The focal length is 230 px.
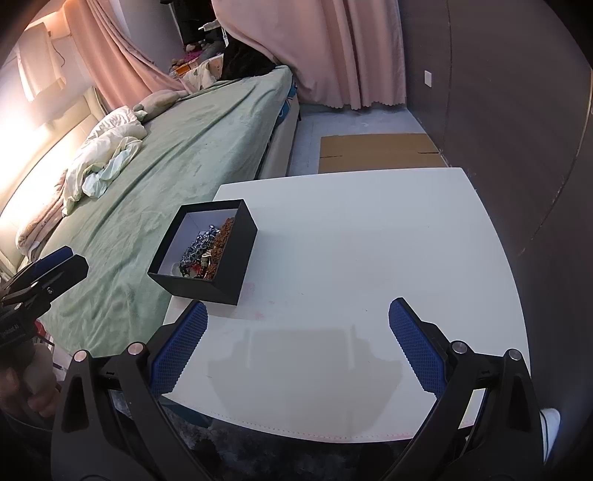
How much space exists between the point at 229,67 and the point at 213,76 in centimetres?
33.7

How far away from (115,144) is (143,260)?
86.8cm

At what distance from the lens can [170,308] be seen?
0.262m

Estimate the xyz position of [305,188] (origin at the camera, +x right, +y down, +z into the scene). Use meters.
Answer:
(0.014, -0.077, 0.350)

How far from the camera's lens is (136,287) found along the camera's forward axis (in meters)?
0.297

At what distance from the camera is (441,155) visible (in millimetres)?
987

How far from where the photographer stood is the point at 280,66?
116.2 cm

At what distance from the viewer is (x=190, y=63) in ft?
4.194

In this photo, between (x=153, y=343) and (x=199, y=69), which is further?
(x=199, y=69)

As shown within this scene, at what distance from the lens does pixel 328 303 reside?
0.752ft

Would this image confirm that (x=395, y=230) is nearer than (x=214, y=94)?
Yes

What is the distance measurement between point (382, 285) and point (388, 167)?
0.943 m

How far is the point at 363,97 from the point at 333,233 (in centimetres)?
150.0

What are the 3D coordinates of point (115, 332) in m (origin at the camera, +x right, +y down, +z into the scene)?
(-0.290, 0.152, 0.252)

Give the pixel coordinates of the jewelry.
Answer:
(207,252)

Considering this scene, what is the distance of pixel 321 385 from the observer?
6.97 inches

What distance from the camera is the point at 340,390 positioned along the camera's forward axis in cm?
17.0

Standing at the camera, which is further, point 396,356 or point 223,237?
point 223,237
